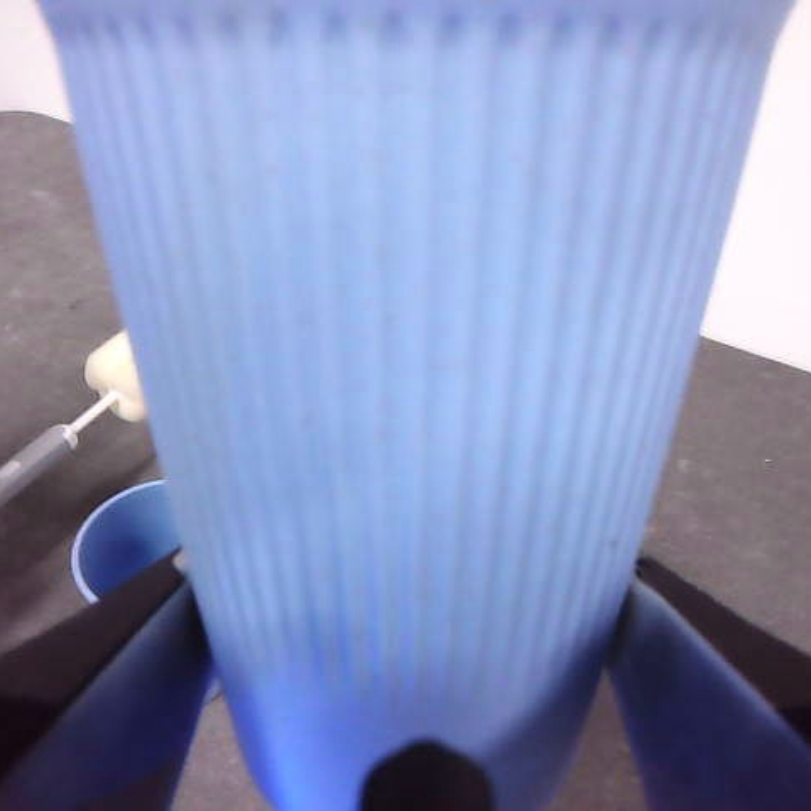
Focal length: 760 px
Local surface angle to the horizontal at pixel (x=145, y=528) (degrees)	89°
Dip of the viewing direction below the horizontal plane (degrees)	42°
